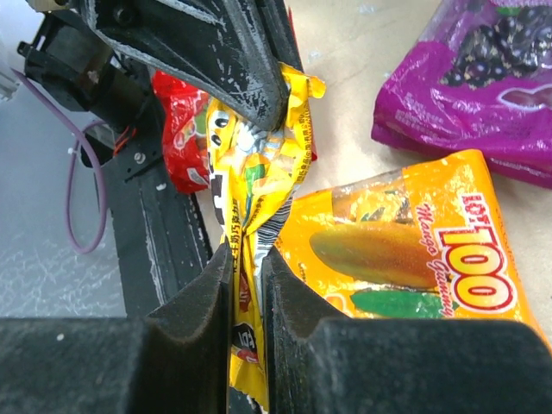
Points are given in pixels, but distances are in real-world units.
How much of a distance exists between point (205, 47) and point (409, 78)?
19.8 centimetres

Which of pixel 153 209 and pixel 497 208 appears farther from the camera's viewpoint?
pixel 153 209

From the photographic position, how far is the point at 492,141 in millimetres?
245

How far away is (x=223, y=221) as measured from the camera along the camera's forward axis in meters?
0.132

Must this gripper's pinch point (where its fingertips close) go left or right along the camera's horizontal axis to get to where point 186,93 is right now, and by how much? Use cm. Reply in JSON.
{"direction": "left", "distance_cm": 7.7}

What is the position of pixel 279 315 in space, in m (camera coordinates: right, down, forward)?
(0.001, 0.023, 0.080)

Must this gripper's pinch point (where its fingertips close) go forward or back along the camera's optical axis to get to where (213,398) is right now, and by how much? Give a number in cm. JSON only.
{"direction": "back", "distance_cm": 8.1}

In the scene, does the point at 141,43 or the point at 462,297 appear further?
the point at 462,297

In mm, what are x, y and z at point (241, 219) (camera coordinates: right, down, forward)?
(-12, 4, 129)

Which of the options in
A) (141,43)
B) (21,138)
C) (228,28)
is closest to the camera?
(228,28)

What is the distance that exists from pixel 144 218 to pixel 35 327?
15.87 inches

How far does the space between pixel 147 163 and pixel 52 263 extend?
184 mm

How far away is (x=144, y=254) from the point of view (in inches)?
15.63

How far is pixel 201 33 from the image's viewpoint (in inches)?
4.78

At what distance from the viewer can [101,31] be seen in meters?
0.134

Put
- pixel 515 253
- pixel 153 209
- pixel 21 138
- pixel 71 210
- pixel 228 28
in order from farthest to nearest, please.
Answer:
pixel 21 138
pixel 71 210
pixel 153 209
pixel 515 253
pixel 228 28

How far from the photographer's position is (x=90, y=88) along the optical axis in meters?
0.386

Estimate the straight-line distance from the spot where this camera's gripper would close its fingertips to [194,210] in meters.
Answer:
0.258

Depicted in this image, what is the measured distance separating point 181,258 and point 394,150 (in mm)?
228

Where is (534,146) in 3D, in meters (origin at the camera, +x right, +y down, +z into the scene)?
(0.151, -0.035, 0.227)

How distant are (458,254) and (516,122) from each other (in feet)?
0.311

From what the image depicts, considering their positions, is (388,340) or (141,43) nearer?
(388,340)

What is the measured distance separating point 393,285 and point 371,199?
5.9 centimetres

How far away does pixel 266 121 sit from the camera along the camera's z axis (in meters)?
0.121

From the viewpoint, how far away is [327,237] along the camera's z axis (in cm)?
26.4

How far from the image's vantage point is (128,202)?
43.5 centimetres

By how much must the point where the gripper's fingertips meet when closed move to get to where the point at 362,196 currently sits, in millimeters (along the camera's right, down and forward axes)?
(71, -25, 115)
